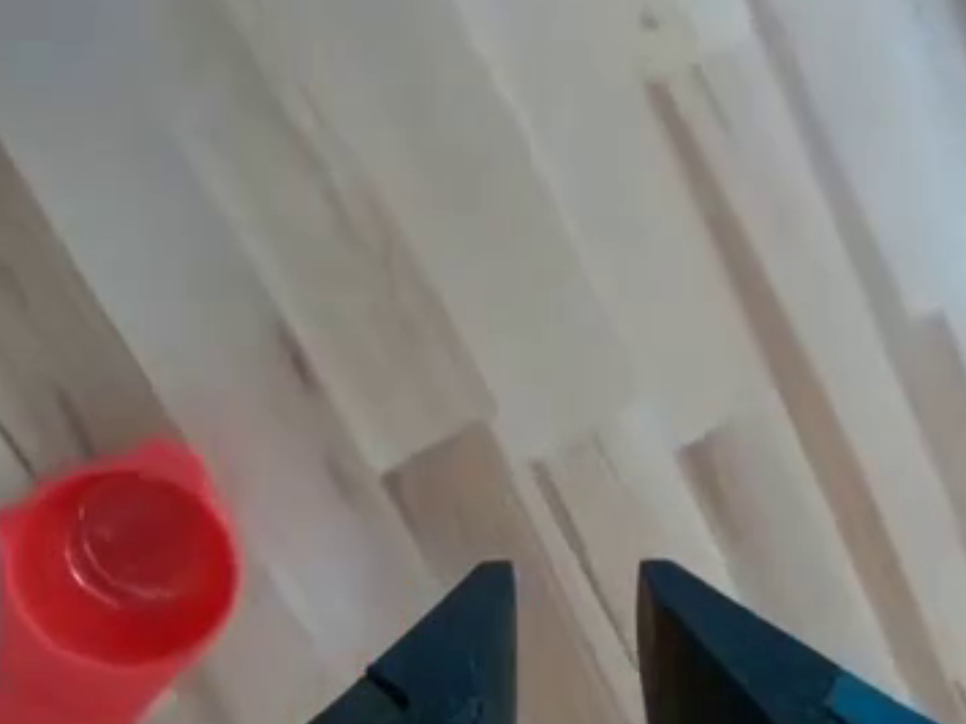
<question>How far does the hand need to go straight ahead to be even with the round magenta cup seen at (110, 594)? Reply in plain English.</question>
<answer>About 5.0 inches.</answer>
<question>gripper to the round magenta cup seen at (110, 594): go left or go right? Reply in plain English.</question>
<answer>The round magenta cup seen at (110, 594)? left.</answer>
